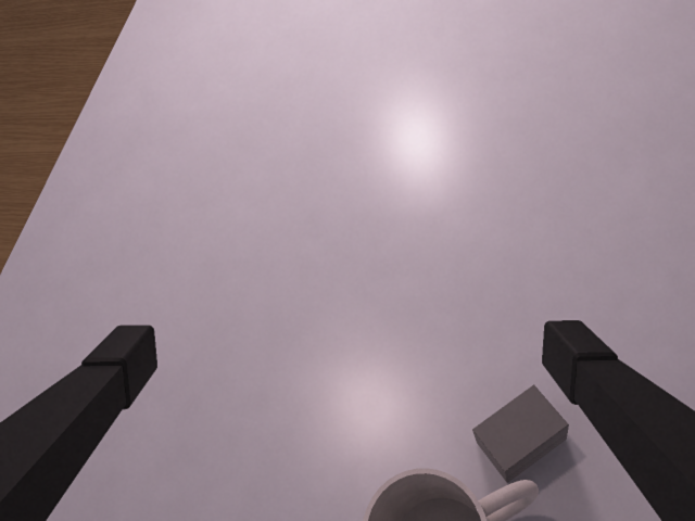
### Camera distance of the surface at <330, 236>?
roughly 587 millimeters

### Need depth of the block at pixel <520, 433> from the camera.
roughly 423 millimeters

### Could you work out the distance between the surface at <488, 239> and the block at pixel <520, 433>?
roughly 180 millimeters

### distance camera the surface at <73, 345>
roughly 600 millimeters

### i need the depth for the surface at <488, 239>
roughly 544 millimeters

